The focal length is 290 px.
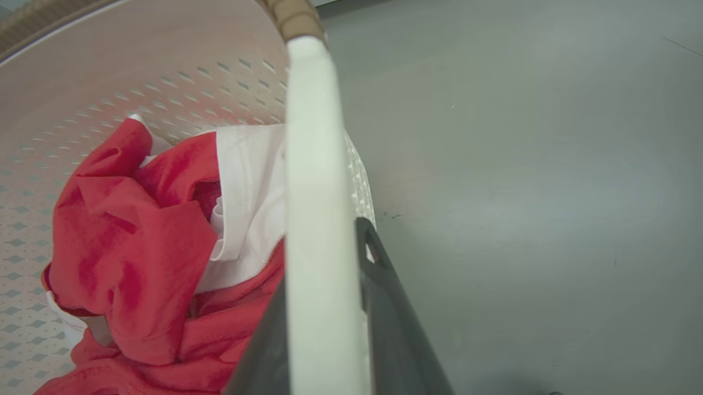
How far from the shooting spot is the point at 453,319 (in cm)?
30.0

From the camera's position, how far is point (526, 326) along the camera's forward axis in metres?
0.279

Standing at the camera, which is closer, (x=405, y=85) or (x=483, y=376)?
(x=483, y=376)

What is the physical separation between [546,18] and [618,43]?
84mm

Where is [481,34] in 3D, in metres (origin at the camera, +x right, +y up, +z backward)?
(0.167, 0.209, -0.379)

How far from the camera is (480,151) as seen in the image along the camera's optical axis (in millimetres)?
343

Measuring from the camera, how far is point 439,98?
36.4 centimetres

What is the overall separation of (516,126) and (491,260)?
163 mm

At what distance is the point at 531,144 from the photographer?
335 mm

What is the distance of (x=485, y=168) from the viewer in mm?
336

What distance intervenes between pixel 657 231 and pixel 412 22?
0.369 metres

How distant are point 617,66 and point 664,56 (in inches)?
1.92

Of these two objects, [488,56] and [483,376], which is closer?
[483,376]

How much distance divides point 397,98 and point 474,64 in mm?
112

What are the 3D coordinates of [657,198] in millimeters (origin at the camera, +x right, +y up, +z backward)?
(301, 0, -272)

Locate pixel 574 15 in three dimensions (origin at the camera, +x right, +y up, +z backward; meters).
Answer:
(0.267, 0.218, -0.348)

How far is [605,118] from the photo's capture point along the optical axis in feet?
1.043

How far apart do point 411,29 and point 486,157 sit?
8.12 inches

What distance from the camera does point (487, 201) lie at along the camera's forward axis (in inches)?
12.57

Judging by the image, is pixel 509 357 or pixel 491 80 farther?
pixel 491 80

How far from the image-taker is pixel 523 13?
0.367m
